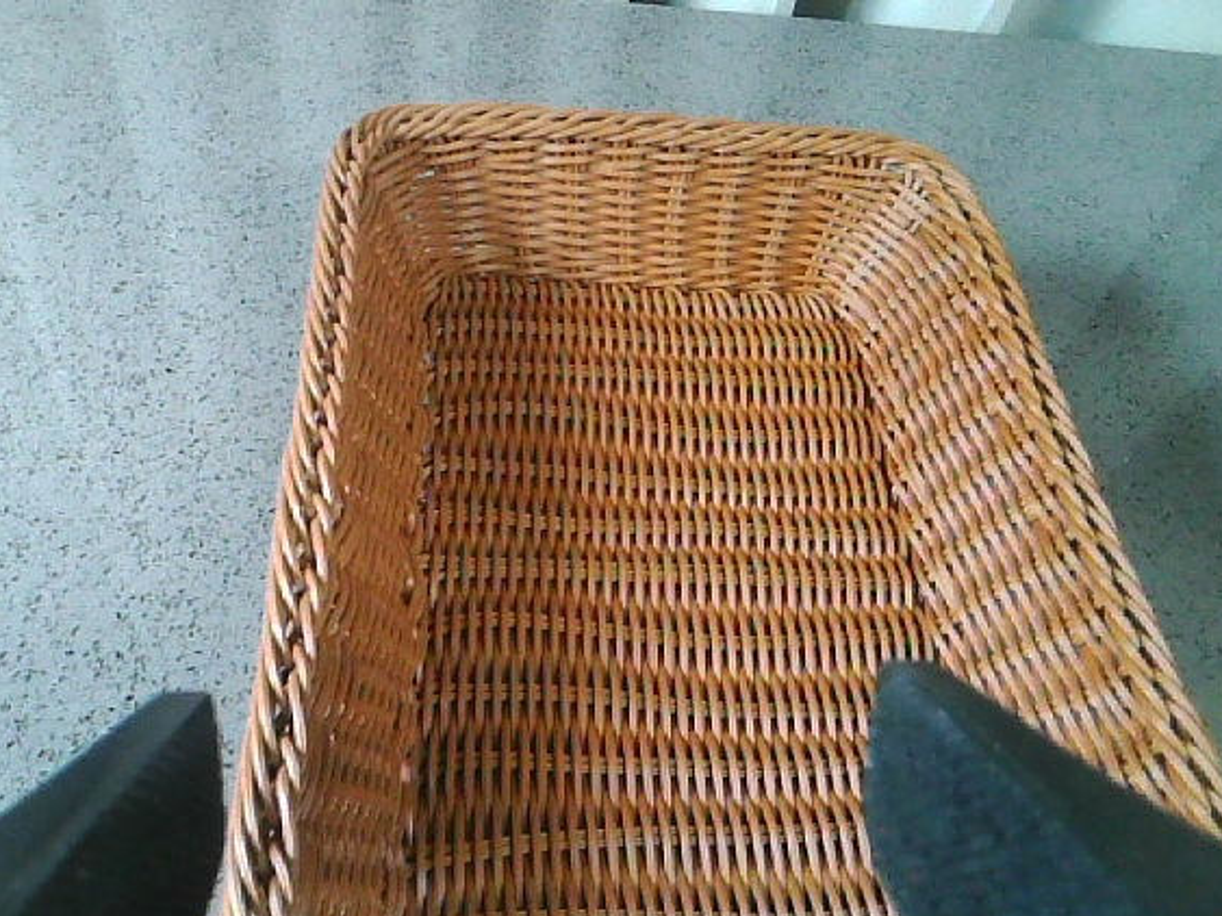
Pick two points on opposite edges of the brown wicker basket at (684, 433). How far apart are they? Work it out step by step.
True span ≈ 23.9 cm
Opposite edges: (272, 573), (1131, 573)
Apparent span = 1131 − 272 = 859 px
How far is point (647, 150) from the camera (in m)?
0.405
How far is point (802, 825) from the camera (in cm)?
30.7
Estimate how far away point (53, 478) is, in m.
0.364
